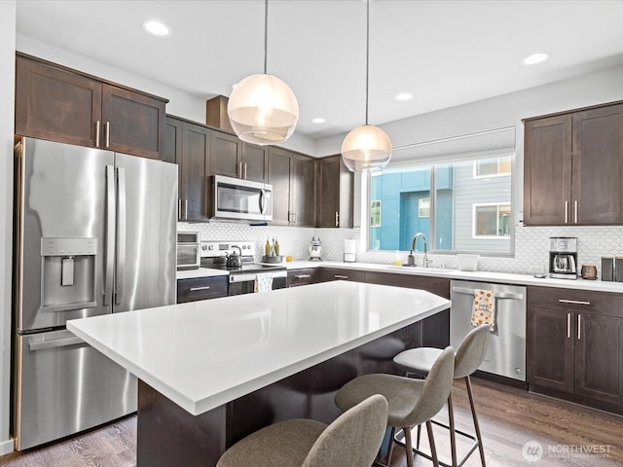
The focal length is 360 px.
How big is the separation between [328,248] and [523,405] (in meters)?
3.13

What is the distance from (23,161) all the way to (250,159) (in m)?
2.30

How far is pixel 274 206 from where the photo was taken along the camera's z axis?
446cm

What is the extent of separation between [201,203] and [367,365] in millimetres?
2447

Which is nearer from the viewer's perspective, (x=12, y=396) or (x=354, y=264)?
(x=12, y=396)

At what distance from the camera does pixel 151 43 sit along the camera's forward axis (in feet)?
9.00

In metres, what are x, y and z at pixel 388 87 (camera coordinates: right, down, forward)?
(0.75, -1.42, 3.49)

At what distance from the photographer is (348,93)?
12.1 feet

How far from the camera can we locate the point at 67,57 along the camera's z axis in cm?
288

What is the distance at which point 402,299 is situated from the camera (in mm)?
2125

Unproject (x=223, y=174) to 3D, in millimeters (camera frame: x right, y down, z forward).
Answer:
(-937, -626, 3832)

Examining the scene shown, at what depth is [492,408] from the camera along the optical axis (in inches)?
106

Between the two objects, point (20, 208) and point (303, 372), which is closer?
point (303, 372)

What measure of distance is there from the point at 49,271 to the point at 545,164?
151 inches

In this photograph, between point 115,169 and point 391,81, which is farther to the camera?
point 391,81

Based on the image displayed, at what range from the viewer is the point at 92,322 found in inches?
57.9

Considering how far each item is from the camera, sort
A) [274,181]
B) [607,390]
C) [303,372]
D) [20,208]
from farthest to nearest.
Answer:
[274,181] > [607,390] > [20,208] > [303,372]

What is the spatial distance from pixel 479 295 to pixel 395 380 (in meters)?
1.91

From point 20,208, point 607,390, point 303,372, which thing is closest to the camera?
point 303,372

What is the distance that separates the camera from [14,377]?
2.13 meters

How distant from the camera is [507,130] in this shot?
12.1 feet

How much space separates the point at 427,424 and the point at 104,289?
210 centimetres

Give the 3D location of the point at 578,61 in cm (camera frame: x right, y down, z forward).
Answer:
(220, -141, 296)
